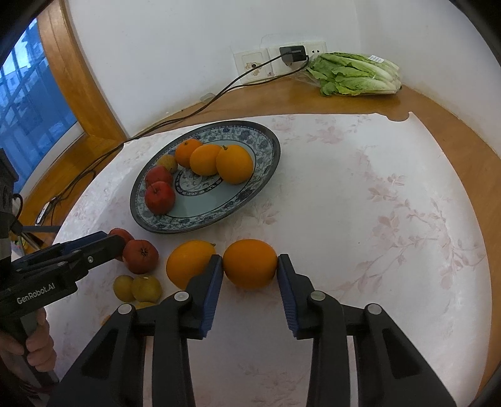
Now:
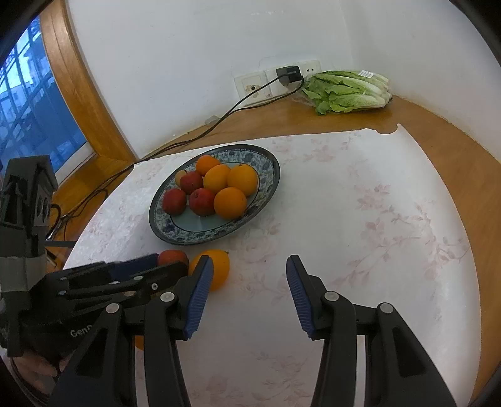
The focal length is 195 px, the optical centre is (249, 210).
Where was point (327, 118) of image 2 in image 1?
[332, 100]
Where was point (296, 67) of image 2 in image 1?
[301, 47]
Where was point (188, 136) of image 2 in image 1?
[182, 114]
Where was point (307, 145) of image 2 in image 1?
[310, 125]
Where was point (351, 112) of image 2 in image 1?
[358, 96]
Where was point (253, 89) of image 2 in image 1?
[253, 67]
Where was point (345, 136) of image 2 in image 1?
[353, 118]
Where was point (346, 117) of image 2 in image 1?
[352, 100]
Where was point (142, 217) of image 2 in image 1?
[124, 199]
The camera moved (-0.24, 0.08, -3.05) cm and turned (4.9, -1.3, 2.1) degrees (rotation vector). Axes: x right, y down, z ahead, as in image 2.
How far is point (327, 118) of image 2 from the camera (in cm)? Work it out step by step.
Match in image 1: (332, 100)
Lens distortion: too large to triangulate
Depth by eye: about 32.2 cm
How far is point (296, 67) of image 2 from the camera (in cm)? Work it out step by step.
Match in image 1: (301, 47)
Lens distortion: too large to triangulate
Depth by eye: about 37.0 cm
